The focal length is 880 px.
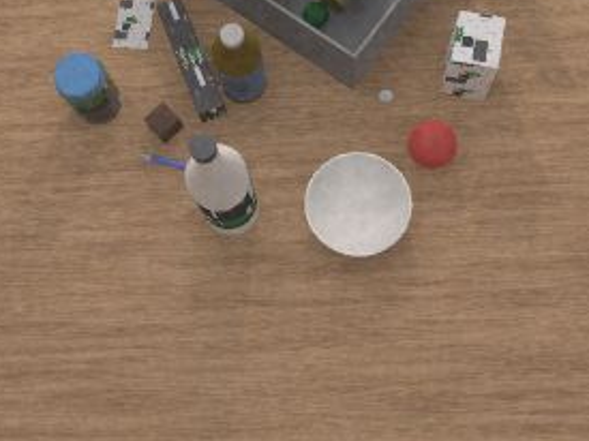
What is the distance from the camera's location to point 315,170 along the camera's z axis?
124.9 centimetres

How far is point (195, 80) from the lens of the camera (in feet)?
4.085

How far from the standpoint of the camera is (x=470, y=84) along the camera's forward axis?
3.970 ft

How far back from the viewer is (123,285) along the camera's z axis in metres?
1.225

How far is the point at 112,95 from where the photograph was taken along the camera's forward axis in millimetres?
1223

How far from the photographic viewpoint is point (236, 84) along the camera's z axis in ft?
3.926

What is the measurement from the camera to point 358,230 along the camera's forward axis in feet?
4.016

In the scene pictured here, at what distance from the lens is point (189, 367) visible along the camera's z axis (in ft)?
3.931
